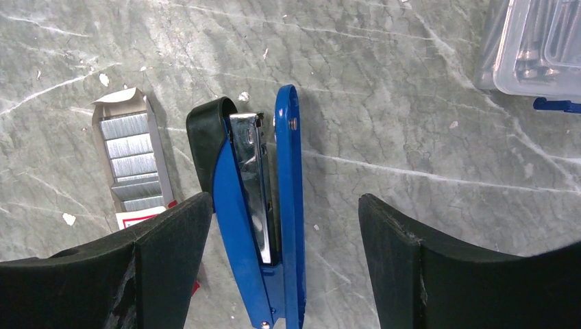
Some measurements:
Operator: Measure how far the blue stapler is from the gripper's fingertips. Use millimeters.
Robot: 42
